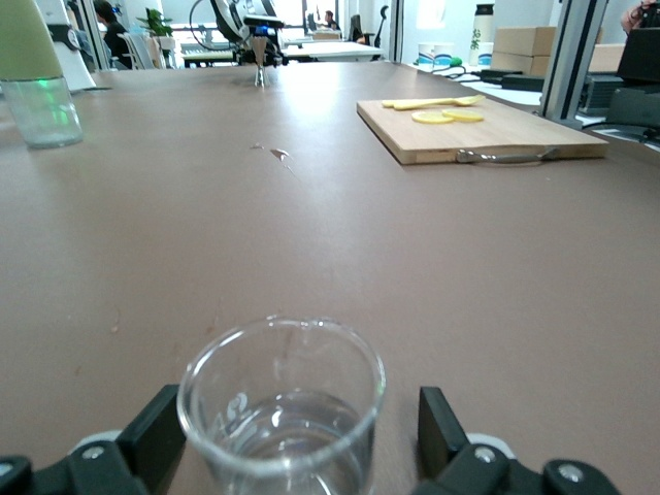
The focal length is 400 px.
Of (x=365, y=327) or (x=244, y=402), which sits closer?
(x=244, y=402)

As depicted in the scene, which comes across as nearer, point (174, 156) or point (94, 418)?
point (94, 418)

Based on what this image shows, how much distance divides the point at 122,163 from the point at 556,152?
1.607 feet

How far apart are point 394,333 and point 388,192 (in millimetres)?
191

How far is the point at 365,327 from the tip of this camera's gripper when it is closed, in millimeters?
49

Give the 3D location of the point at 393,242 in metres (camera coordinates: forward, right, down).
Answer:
(0.276, 0.042, -0.004)

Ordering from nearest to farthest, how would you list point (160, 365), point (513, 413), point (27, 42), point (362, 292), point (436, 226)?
point (513, 413) → point (160, 365) → point (362, 292) → point (436, 226) → point (27, 42)

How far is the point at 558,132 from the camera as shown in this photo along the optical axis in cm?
48.5

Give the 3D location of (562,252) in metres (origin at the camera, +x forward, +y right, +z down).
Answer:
(0.261, 0.151, 0.002)

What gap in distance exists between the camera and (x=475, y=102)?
0.658 metres

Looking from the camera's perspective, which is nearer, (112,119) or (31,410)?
(31,410)

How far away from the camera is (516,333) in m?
0.193

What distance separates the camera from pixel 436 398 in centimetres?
13.7

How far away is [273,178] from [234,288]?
0.625ft

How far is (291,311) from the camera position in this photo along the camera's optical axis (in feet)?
0.689

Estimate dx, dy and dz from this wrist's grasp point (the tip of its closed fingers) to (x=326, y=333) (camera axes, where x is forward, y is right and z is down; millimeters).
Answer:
(25, 8, -20)

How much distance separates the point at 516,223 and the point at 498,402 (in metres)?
0.179

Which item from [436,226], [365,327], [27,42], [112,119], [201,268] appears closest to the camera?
[365,327]

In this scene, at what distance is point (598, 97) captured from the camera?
65.5 cm

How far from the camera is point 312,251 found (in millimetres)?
268

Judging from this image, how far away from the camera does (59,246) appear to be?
0.279m

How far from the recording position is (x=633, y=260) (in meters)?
0.250

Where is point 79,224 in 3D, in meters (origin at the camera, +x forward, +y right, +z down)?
(0.314, -0.200, -0.020)

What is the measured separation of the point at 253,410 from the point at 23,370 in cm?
10.9

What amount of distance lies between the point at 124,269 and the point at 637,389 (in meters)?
0.275

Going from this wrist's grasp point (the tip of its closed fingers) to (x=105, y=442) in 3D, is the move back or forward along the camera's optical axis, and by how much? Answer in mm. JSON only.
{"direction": "back", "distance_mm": 57}

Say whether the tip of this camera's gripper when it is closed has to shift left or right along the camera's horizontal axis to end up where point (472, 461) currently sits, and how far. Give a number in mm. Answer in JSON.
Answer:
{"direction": "right", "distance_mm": 47}
